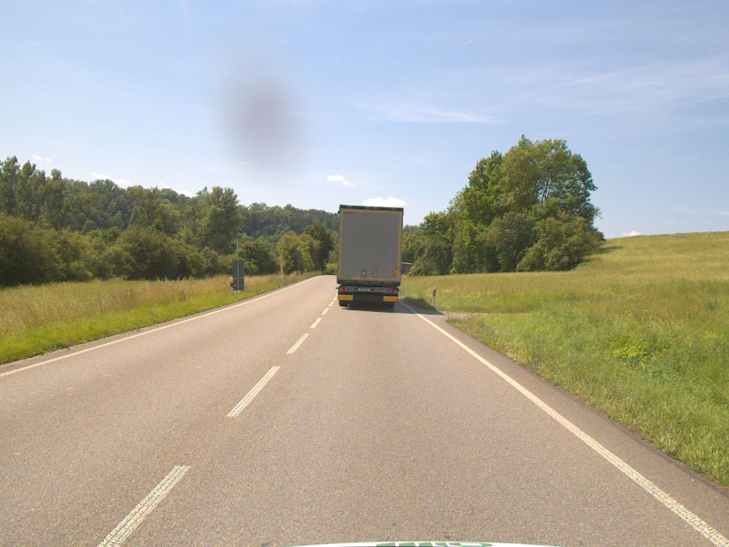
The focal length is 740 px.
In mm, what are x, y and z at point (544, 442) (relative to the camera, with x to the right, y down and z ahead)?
(1660, 1487, 6717)

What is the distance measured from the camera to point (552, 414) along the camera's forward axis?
8213mm

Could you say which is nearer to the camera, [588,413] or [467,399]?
[588,413]

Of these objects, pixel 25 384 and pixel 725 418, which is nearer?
pixel 725 418

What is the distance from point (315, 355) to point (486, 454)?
24.2 feet

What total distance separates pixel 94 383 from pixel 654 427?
692 centimetres

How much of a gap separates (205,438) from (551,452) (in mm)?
3160

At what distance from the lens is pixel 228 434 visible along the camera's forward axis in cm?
690

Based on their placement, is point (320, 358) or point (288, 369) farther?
point (320, 358)

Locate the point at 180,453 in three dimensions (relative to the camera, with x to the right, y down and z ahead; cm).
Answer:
(-153, 143, 621)

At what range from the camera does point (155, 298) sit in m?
27.1

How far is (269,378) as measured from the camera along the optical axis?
10.6 metres

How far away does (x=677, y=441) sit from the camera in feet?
22.2

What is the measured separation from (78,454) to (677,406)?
251 inches

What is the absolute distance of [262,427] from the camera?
7.32 metres

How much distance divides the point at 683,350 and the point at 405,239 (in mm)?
16867

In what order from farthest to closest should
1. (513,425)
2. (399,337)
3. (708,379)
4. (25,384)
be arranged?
(399,337) > (708,379) > (25,384) > (513,425)

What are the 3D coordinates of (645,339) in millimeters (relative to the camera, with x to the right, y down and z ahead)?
(5893, 1316, 15195)

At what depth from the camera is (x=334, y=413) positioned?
807 cm

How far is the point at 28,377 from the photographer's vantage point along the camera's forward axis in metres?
10.3

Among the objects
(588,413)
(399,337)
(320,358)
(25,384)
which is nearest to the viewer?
(588,413)

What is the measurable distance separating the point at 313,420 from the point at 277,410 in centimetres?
77

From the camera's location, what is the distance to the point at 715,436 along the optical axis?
6.92m
